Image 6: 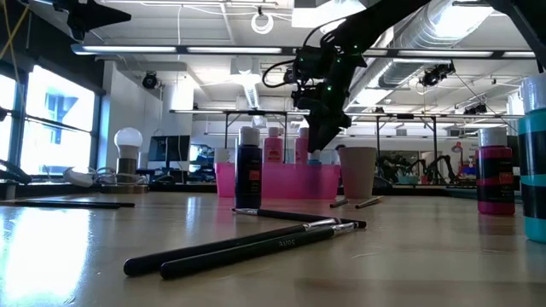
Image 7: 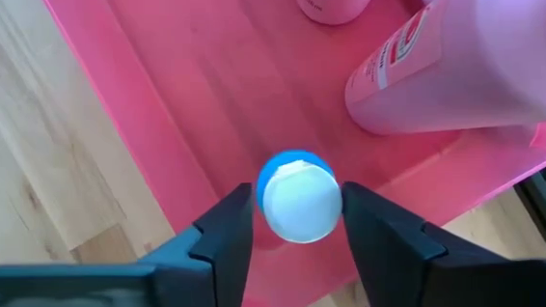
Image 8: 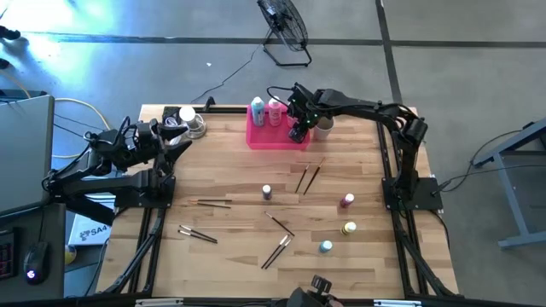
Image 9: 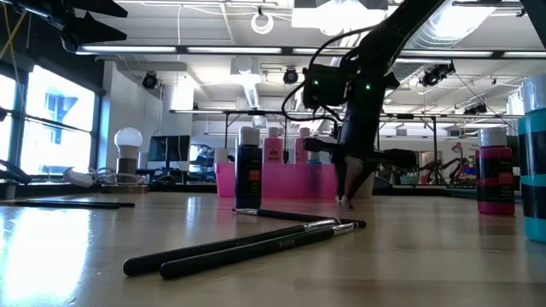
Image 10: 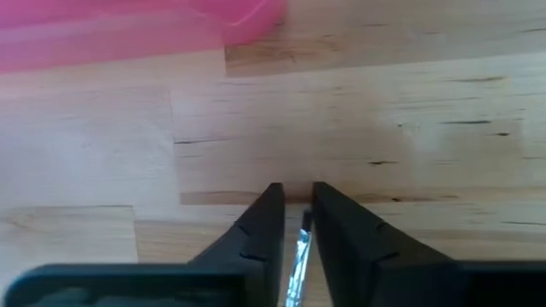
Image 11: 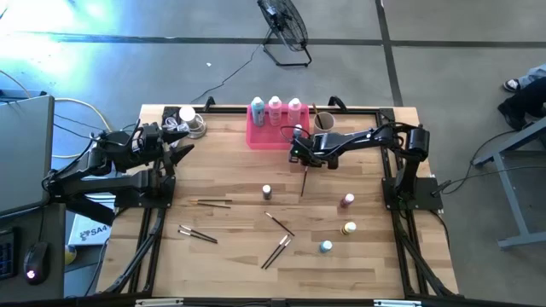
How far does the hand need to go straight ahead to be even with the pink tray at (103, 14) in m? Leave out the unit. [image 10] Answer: 0.030
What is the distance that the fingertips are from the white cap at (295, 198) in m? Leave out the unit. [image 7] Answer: 0.007
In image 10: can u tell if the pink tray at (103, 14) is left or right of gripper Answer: left
